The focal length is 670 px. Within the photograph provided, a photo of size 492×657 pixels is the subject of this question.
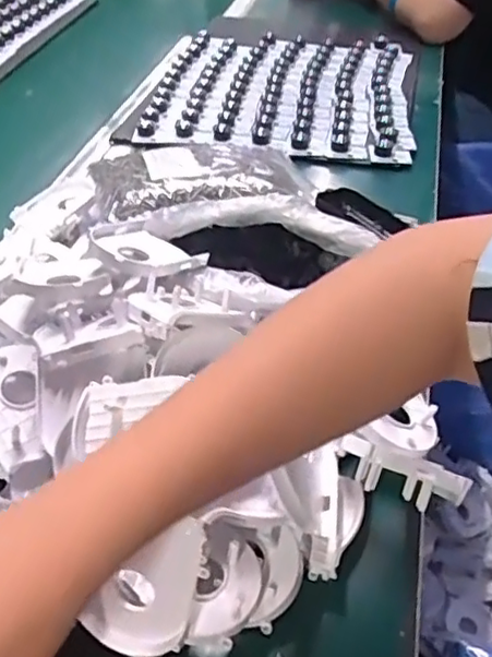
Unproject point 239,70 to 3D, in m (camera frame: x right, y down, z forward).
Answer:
(-0.009, -0.356, 0.922)

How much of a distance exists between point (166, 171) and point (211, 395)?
41.3cm

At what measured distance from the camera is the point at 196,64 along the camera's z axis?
3.074 ft

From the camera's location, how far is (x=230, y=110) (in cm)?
82.6

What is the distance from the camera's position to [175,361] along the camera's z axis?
0.419 m

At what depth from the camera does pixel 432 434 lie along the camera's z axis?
461 millimetres

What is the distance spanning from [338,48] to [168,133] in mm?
350

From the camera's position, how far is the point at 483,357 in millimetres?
284

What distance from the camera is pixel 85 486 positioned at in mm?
263

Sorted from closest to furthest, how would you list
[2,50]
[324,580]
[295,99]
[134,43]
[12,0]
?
[324,580]
[295,99]
[2,50]
[12,0]
[134,43]

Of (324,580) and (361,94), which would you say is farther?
(361,94)

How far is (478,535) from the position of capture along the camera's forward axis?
2.852 feet

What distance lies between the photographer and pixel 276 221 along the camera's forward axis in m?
0.562

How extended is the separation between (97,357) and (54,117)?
0.822 metres

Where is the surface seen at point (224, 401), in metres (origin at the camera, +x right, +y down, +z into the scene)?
(-0.009, 0.031, 0.290)

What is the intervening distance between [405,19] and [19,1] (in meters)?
0.648

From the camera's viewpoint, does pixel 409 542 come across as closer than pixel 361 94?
Yes

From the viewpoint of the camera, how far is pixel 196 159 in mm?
684

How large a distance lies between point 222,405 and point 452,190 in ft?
3.433

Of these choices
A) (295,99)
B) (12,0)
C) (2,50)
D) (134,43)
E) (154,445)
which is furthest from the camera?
(134,43)

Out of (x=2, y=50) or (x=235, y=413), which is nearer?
(x=235, y=413)

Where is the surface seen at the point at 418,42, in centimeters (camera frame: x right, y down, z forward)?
(26.5, -44.0, 102.4)

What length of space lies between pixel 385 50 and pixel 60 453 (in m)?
0.841
